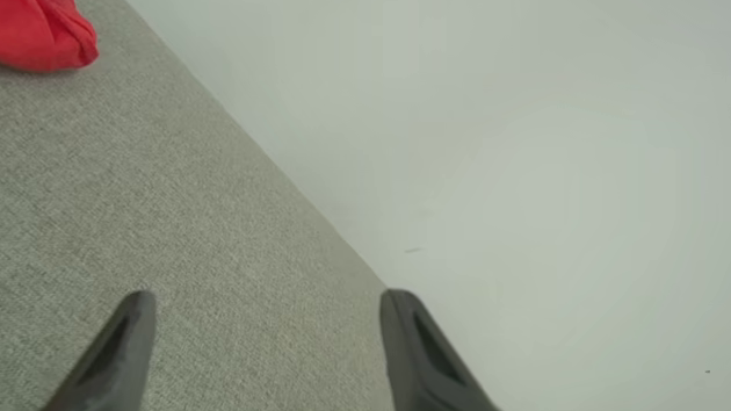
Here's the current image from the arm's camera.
Relative to the camera, pixel column 8, row 408 sits at a depth of 13.8 centimetres.
From where the picture was taken, pixel column 632, row 260 is about 67.5 centimetres away.
Of pixel column 159, row 11 and pixel column 110, row 283, the one sitting further away is pixel column 159, row 11.
The camera is separated from pixel column 243, row 387 by 22.3 centimetres.
